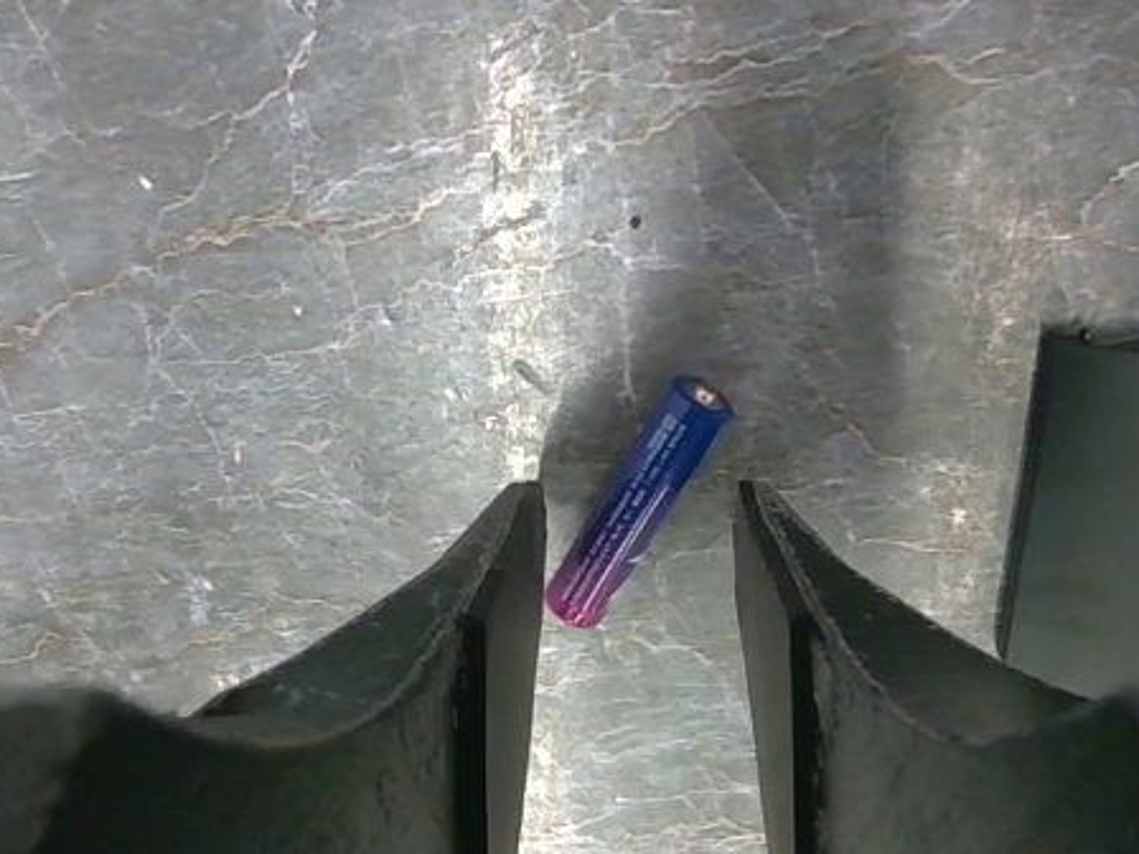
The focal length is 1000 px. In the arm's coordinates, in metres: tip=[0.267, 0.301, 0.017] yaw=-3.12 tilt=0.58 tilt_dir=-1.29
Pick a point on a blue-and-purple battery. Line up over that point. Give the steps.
Blue-and-purple battery: at (692, 413)
Going straight down, the gripper lands at: (636, 509)
Offset right in the picture ≈ 0.008 m
Offset up in the picture ≈ 0.017 m
Picture right, in the arm's axes = (cos(yaw), sin(yaw)) = (cos(-3.12), sin(-3.12)) = (-1.000, -0.022)
Picture up, in the arm's axes = (-sin(yaw), cos(yaw)) = (0.022, -1.000)
Move = offset right × picture right + offset up × picture up = 0.008 × (-1.000, -0.022) + 0.017 × (0.022, -1.000) = (-0.008, -0.017) m
Goal = tip + move = (0.267, 0.301) + (-0.008, -0.017) = (0.259, 0.284) m
Distance to move = √((-0.008)² + (-0.017)²) = 0.019 m
Lined up before the move (within 0.02 m)? 0.019 < 0.02, so yes
